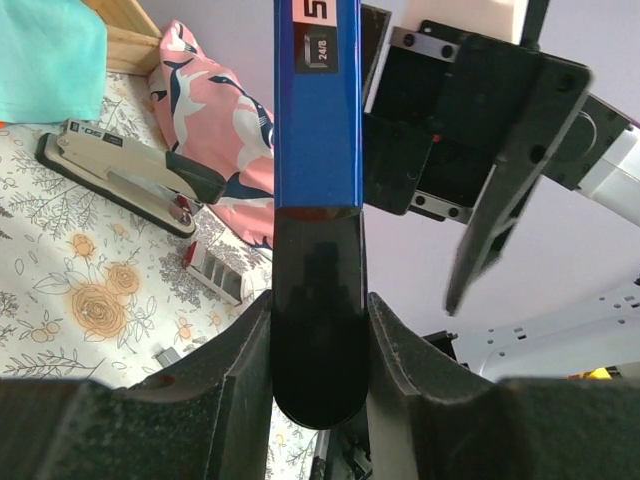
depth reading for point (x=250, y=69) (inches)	26.1
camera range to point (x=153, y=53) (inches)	21.1
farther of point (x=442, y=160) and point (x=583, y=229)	point (x=583, y=229)
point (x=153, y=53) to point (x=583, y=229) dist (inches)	26.7
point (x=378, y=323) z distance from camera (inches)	4.3
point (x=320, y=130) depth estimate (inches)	4.9
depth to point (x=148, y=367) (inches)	12.4
